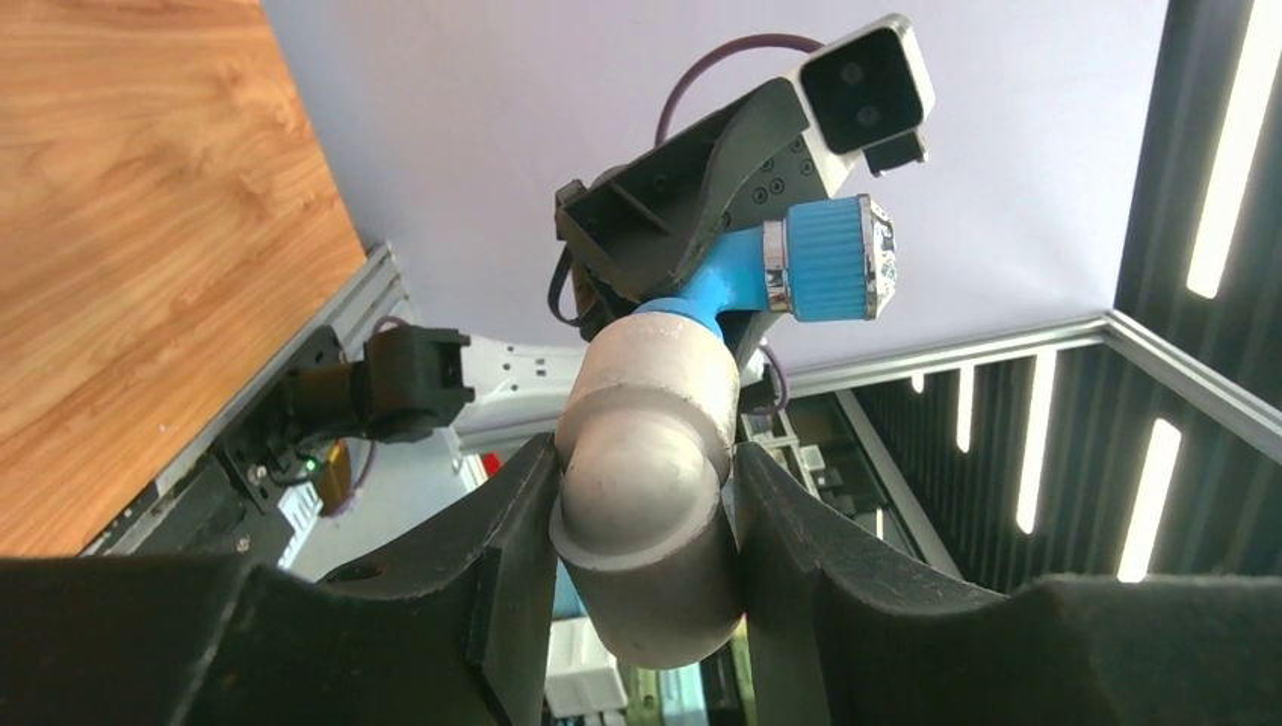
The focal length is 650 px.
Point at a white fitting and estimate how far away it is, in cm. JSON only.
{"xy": [643, 540], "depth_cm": 11.5}
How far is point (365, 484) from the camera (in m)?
0.642
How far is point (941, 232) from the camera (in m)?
0.815
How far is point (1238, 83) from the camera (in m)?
1.811
